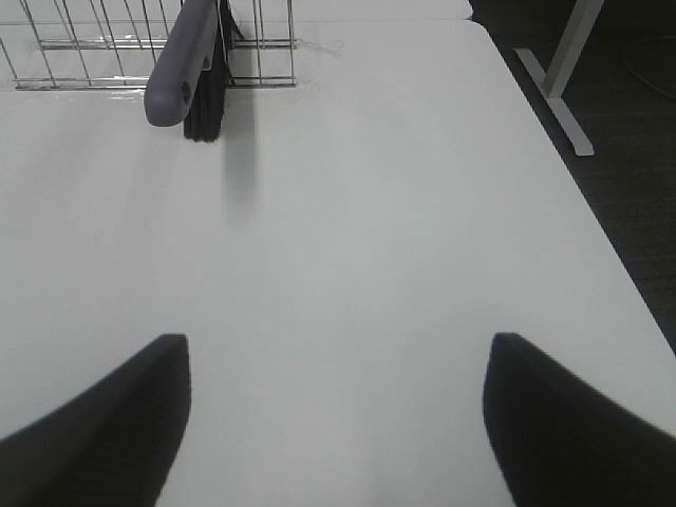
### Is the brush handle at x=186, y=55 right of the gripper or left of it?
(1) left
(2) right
(1) left

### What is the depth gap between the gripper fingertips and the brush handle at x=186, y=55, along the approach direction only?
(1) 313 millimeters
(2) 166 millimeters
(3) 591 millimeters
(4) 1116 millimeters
(1) 313 millimeters

